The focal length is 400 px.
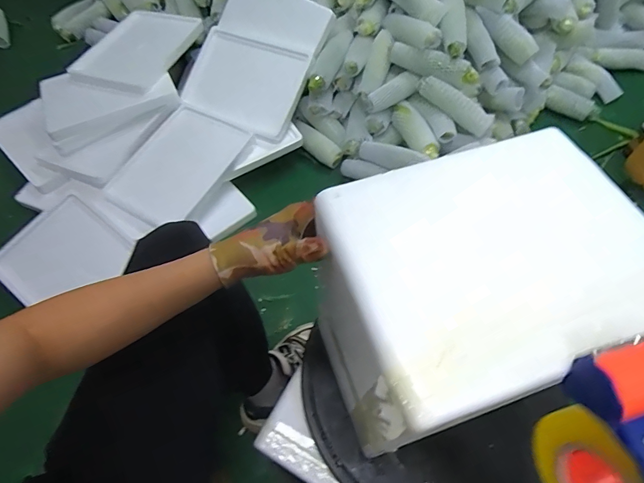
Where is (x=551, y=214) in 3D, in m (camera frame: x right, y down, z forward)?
(0.210, -0.025, 0.361)

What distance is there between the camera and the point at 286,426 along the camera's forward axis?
0.586 m

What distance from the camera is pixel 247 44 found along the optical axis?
45.26 inches

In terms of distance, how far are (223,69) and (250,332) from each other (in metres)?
0.865

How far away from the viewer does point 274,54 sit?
3.734ft

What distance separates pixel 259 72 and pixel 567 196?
3.218 ft

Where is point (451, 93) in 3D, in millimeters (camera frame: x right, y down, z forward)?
(344, -396, 1055)

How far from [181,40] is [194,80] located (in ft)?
0.394

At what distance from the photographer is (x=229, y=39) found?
116.8 centimetres

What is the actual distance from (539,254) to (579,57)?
134.6 cm

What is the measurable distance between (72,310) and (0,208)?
939 mm

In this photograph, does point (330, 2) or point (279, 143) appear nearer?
point (279, 143)

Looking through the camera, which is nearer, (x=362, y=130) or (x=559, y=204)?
(x=559, y=204)

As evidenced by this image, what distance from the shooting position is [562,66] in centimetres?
131.9

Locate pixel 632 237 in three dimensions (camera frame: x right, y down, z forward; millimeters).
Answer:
(261, -4, 332)

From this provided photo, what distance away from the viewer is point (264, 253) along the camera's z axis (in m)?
0.375

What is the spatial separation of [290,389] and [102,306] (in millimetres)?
328

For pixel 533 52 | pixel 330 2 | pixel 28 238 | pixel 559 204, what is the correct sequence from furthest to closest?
pixel 330 2 → pixel 533 52 → pixel 28 238 → pixel 559 204

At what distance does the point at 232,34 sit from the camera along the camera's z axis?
1161mm

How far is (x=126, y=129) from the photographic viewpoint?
1.077 metres

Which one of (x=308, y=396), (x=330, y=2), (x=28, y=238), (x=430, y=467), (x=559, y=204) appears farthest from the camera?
(x=330, y=2)

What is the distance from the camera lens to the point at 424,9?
3.521ft

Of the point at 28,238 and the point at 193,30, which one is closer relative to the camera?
the point at 28,238
